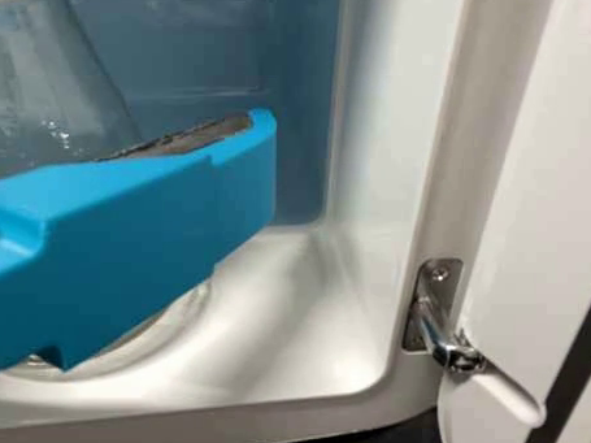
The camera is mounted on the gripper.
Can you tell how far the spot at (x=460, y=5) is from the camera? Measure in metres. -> The distance between the lens and the spot at (x=460, y=5) is 0.112 m.
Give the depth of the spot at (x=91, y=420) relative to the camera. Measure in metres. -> In this image, the depth of the spot at (x=91, y=420) is roughly 0.169 m.
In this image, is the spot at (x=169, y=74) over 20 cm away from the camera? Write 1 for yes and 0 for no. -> 1
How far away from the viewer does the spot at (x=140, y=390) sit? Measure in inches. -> The range from the camera to the spot at (x=140, y=390) is 6.9 in.
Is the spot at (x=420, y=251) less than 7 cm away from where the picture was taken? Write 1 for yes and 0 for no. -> 0
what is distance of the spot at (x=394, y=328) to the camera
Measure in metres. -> In this image, the depth of the spot at (x=394, y=328) is roughly 0.165 m.
